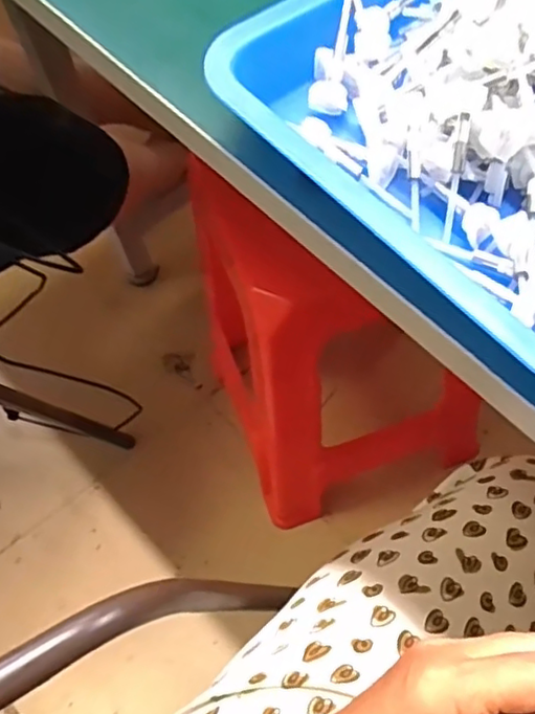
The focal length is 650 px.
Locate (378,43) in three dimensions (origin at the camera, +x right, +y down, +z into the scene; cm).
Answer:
(6.1, -15.9, 36.7)

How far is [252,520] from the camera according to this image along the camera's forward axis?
3.289 feet

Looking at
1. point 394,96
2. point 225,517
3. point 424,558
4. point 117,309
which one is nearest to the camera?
point 394,96

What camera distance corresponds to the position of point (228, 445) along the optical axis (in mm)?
1078

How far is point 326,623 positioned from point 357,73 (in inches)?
13.23

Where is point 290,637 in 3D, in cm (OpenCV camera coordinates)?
(1.5, 19.9, 43.4)

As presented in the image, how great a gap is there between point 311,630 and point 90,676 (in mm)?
627

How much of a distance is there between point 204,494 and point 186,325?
448 millimetres

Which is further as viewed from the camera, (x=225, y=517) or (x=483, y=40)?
(x=225, y=517)

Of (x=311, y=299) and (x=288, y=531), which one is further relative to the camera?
(x=288, y=531)

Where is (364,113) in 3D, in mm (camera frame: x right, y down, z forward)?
(51, -116, 342)

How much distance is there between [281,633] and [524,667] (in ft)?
0.881

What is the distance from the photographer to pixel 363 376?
1114 millimetres

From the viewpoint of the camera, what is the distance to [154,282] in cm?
132.3

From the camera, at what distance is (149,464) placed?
1.105m

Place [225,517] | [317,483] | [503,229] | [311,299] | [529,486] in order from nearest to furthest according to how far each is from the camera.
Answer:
[503,229] < [529,486] < [311,299] < [317,483] < [225,517]

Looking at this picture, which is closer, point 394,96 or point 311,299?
point 394,96

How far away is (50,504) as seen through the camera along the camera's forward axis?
1093mm

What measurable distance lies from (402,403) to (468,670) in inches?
37.22

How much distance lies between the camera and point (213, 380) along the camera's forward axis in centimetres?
116.7

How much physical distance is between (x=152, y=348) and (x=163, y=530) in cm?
44.2

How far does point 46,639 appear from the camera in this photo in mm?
356

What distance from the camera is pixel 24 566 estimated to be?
103.9 centimetres
